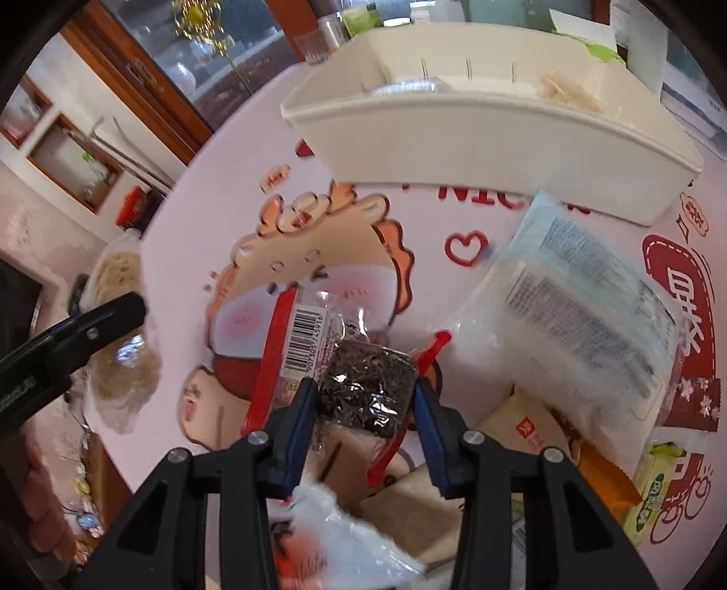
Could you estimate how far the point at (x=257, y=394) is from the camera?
12.8cm

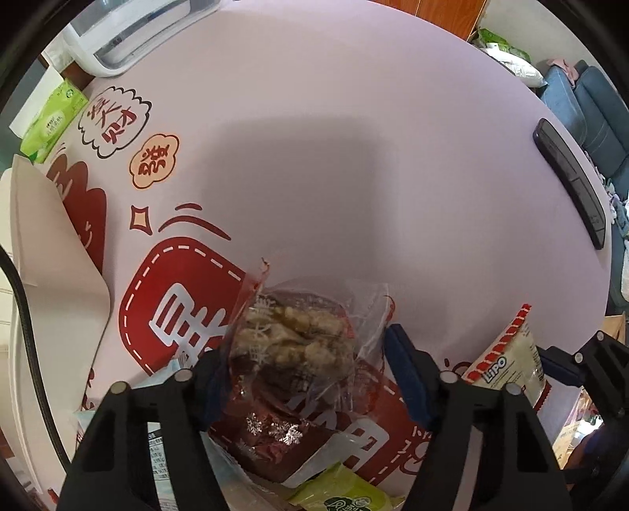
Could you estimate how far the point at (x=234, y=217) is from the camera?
12.7cm

